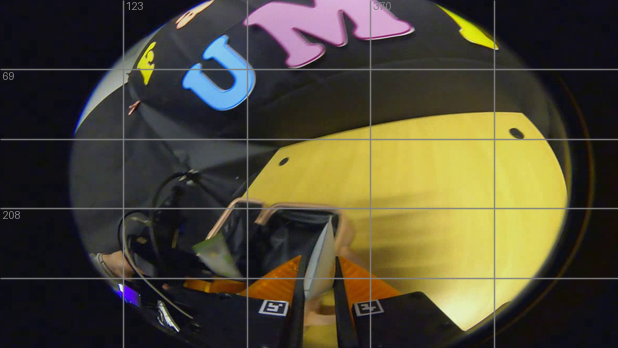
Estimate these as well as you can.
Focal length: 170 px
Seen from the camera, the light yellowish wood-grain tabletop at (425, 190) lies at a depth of 12.1 inches.
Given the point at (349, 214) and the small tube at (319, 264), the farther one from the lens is the point at (349, 214).
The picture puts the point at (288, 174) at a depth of 25.7 inches.
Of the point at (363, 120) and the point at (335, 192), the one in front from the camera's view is the point at (335, 192).
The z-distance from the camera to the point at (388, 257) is 10.0 inches.
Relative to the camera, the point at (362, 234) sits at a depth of 12.7 inches.
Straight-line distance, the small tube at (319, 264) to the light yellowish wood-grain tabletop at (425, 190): 12.9 inches.
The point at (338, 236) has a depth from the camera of 9.7 inches.
